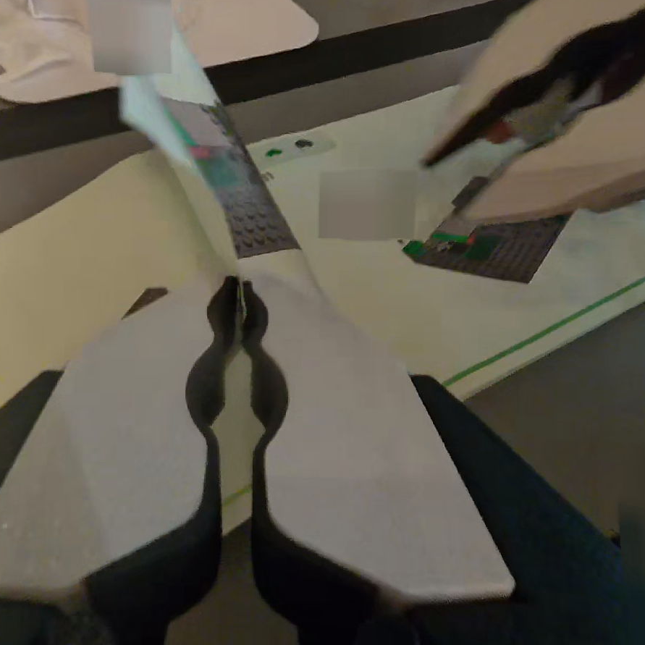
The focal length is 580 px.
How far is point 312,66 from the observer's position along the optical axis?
15.31 inches

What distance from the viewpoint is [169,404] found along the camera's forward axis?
86 mm

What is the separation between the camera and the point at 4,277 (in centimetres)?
24.6

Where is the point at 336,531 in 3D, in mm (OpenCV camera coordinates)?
(1, 25, 71)

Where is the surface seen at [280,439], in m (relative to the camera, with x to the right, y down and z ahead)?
(-0.007, 0.017, 0.083)

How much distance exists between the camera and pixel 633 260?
1.000 feet

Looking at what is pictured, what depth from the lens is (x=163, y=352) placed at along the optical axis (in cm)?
9.7

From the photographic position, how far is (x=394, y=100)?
374 millimetres

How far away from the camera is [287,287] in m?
0.120

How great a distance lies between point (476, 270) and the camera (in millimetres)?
286

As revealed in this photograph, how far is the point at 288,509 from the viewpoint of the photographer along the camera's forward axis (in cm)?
7.3
